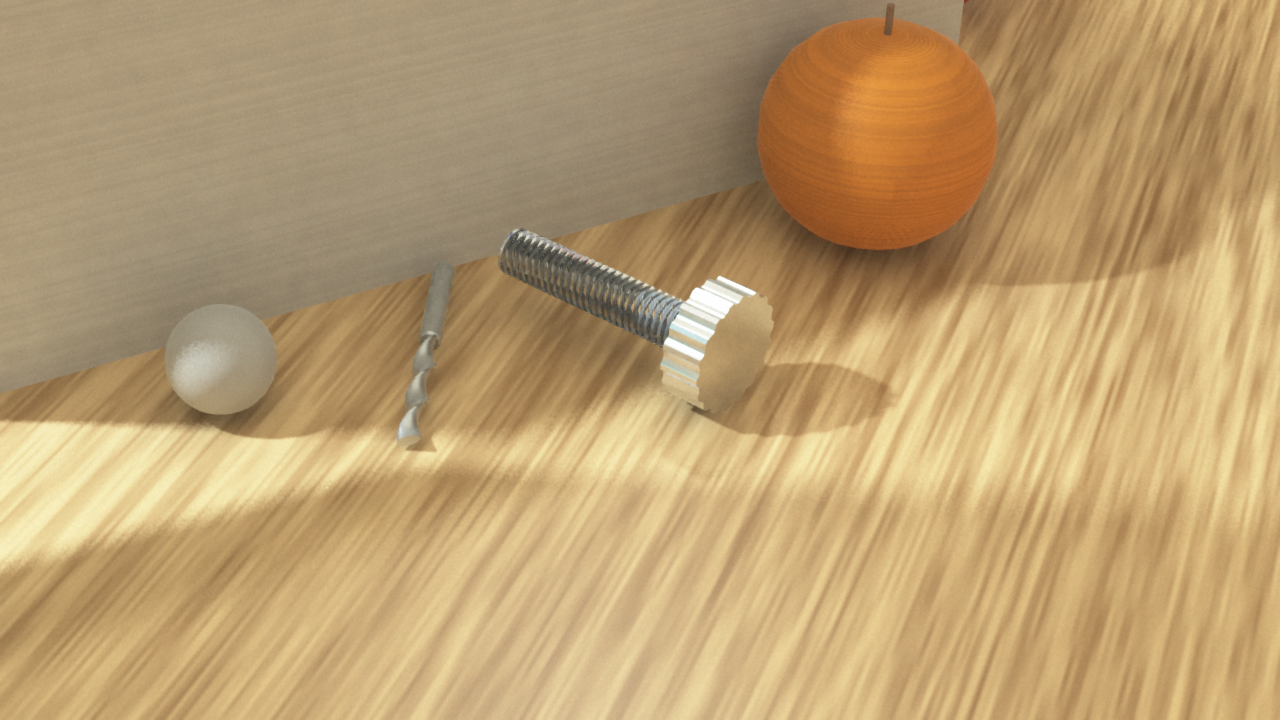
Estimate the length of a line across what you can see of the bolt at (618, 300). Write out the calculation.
Actual span ≈ 9.1 cm
Endpoints: (500, 248), (762, 365)
Span in pixels = sqrt((762 - 500)^2 + (365 - 248)^2) = 287 px
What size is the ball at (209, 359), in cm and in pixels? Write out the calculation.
Actual span ≈ 3.1 cm
Endpoints: (165, 359), (276, 359)
Span in pixels = 276 - 165 = 111 px
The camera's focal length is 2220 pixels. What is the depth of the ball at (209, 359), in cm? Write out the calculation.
Depth = focal length * actual span / span in pixels = 2220 * 3.1 / 111 = 62.0 cm
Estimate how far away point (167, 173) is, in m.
0.647
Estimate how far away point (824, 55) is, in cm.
70.8
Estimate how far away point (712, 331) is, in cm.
63.8
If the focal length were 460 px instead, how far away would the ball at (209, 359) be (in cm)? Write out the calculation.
Depth = focal length * actual span / span in pixels = 460 * 3.1 / 111 = 12.8 cm
